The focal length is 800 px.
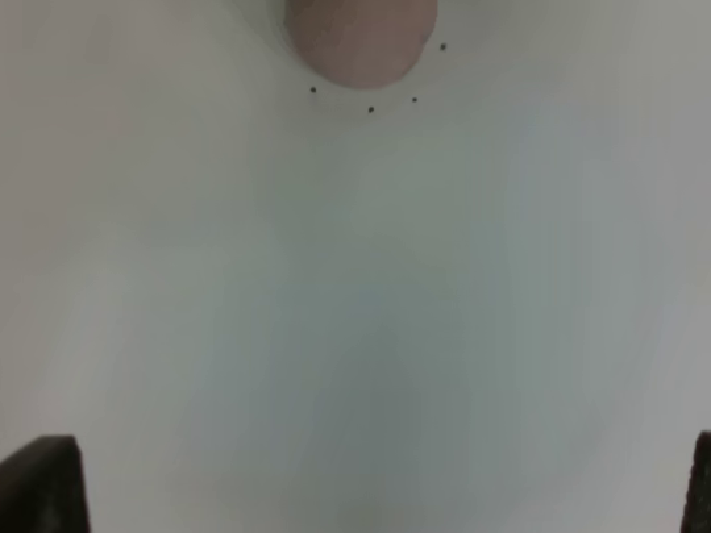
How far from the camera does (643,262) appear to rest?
0.372m

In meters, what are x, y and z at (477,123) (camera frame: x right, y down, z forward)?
(0.059, -0.069, 0.390)

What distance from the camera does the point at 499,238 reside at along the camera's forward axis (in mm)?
376

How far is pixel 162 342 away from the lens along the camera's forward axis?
0.368 meters

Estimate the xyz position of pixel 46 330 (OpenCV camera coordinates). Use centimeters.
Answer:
(-14.1, 3.0, 37.1)

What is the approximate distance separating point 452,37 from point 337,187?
0.315 ft

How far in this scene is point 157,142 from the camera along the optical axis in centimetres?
39.1

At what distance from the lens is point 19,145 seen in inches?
15.44

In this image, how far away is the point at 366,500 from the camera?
35.1 centimetres

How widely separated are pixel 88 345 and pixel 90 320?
1.2 centimetres

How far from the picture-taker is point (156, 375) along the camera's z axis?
14.37 inches

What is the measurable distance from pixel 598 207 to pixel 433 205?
77mm

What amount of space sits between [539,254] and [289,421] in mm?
139

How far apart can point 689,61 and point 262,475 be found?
283mm

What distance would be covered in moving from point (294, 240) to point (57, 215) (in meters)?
0.113

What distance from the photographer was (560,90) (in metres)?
0.393

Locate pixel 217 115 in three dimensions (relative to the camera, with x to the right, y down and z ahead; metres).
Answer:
(-0.067, -0.074, 0.394)

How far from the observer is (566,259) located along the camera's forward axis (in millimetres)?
373
